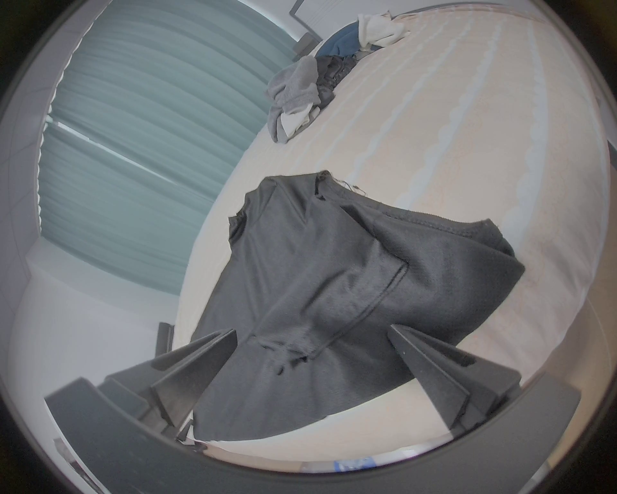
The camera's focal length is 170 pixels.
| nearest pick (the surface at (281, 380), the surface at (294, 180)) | The surface at (281, 380) |
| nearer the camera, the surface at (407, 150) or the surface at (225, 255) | The surface at (407, 150) |
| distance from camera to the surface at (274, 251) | 22 cm |
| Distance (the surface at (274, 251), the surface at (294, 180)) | 11 cm |
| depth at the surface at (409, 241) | 10 cm |
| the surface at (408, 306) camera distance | 9 cm |
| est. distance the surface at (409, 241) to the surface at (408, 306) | 4 cm |
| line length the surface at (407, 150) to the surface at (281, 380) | 25 cm |
